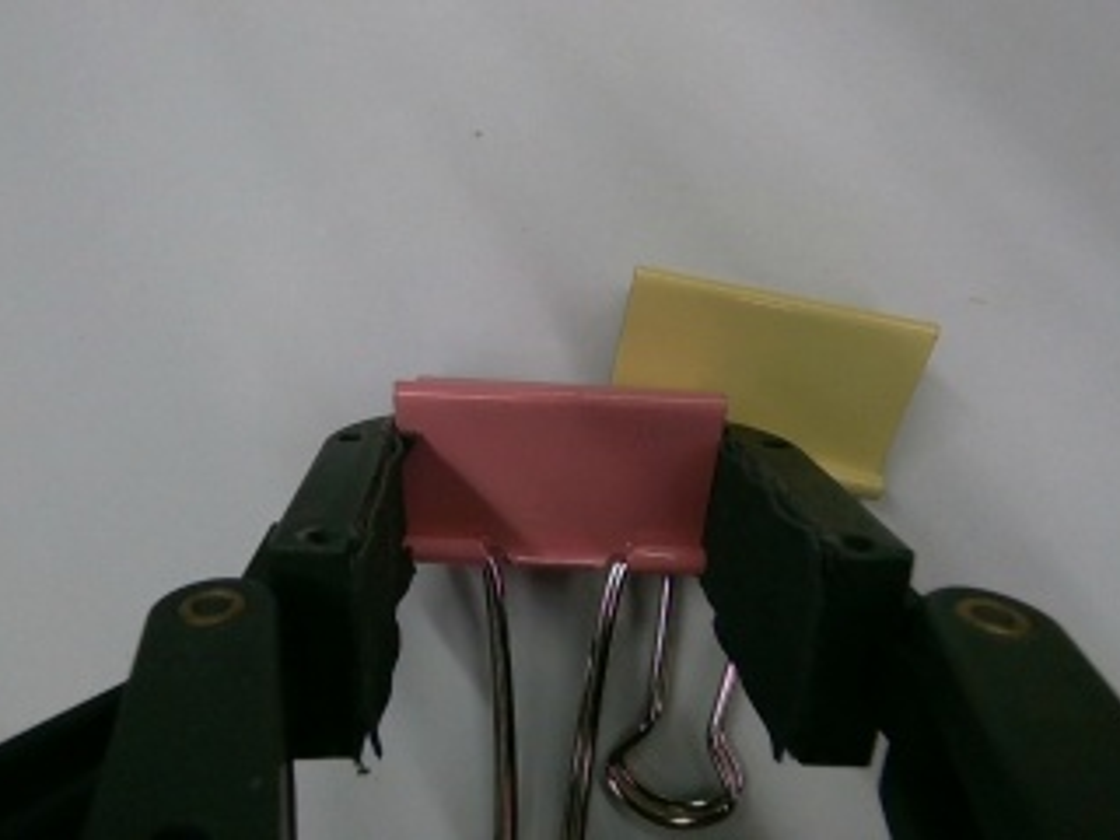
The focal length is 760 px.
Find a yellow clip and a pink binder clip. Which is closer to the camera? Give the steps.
Yellow clip: at (810, 362), depth: about 10.5 cm
Pink binder clip: at (554, 470), depth: about 8.4 cm
Depths: 8.4 < 10.5
Closer to the camera: pink binder clip
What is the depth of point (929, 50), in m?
0.134
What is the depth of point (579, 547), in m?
0.086
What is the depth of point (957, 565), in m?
0.112
